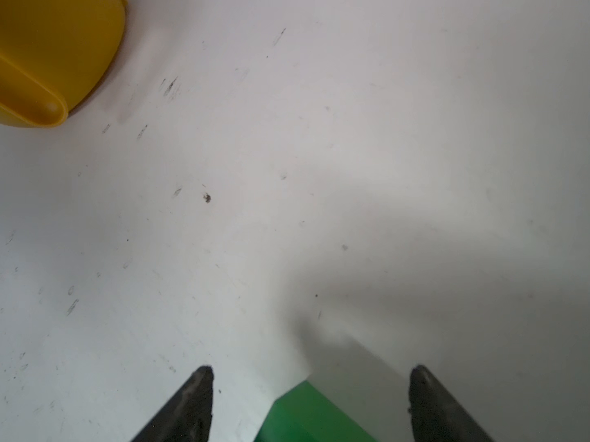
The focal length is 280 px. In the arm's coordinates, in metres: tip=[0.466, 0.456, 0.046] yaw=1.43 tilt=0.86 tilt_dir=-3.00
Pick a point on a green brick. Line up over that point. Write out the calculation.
Green brick: pixel (311, 431)
Spot straight below the gripper: (332, 370)
Gap right in the picture: about -0.002 m
Gap up in the picture: about -0.015 m
Picture right, in the arm's axes = (cos(yaw), sin(yaw)) = (cos(1.43), sin(1.43)) = (0.140, 0.990)
Picture up, in the arm's axes = (-sin(yaw), cos(yaw)) = (-0.990, 0.140)
Move = gap right * picture right + gap up * picture up = -0.002 * (0.140, 0.990) + (-0.015) * (-0.990, 0.140) = (0.015, -0.004) m
Goal = tip + move = (0.466, 0.456) + (0.015, -0.004) = (0.481, 0.452) m
Distance to move = sqrt(0.015^2 + (-0.004)^2) = 0.016 m
Lined up before moving (within 0.02 m)? 0.016 < 0.02, so yes
